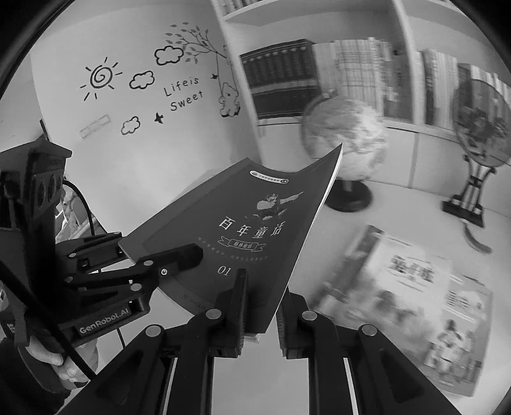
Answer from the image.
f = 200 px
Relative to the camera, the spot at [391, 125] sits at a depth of 0.37 m.
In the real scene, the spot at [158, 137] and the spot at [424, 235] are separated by 1.72 m, point to point.
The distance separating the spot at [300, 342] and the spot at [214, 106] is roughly 2.14 m.
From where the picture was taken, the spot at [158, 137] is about 1.34 m away.
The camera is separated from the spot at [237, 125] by 2.07 m.
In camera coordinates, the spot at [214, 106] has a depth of 1.72 m.
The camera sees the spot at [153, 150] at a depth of 1.33 m.
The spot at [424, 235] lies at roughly 0.32 m from the camera.
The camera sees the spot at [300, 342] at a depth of 0.07 m.
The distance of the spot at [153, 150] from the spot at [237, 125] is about 1.11 m.
